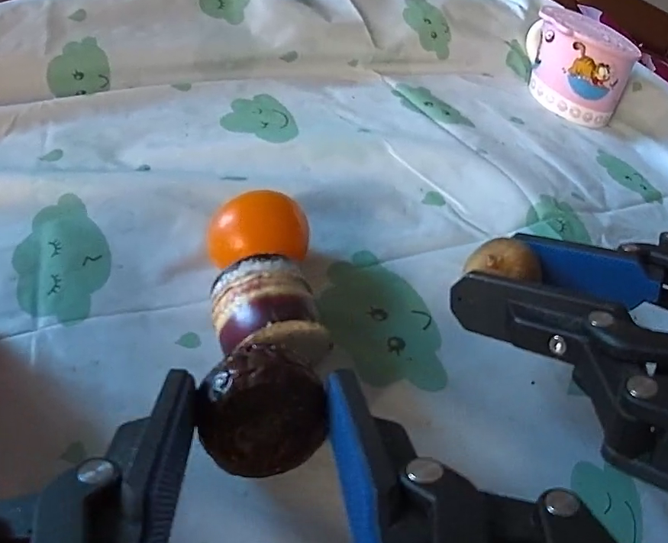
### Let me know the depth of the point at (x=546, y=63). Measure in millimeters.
about 354 mm

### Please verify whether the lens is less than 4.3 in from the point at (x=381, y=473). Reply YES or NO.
YES

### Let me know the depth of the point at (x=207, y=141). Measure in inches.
about 9.5 in

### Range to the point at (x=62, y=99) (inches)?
about 9.7 in

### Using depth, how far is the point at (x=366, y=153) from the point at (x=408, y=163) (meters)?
about 0.024 m

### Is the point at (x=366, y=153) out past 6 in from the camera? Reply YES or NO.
YES

